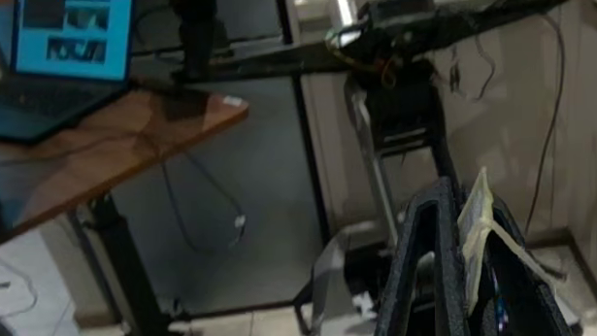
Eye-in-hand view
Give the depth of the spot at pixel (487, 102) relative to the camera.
About 1575 millimetres.
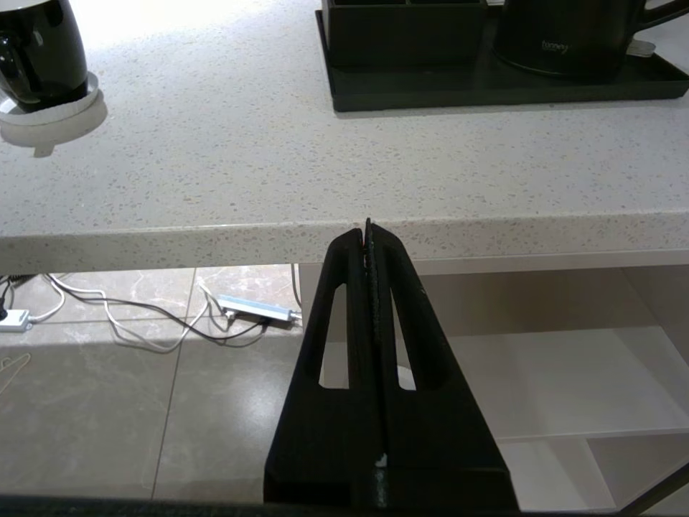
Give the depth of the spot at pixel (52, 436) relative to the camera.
About 1132 millimetres.
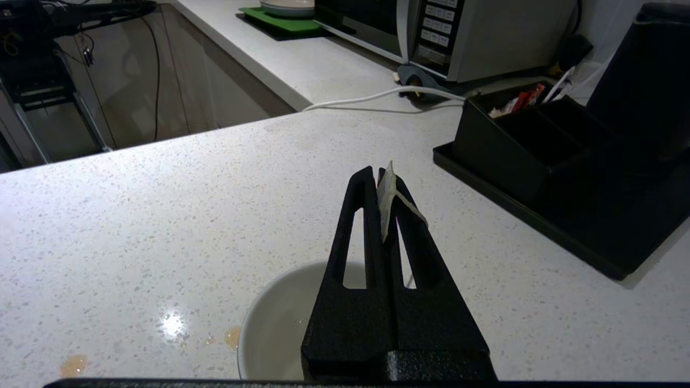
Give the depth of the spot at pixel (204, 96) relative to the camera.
About 1379 millimetres.
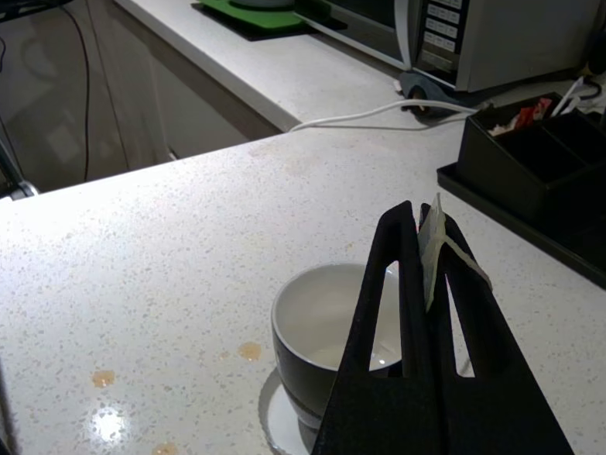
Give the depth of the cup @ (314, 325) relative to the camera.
About 342 millimetres.
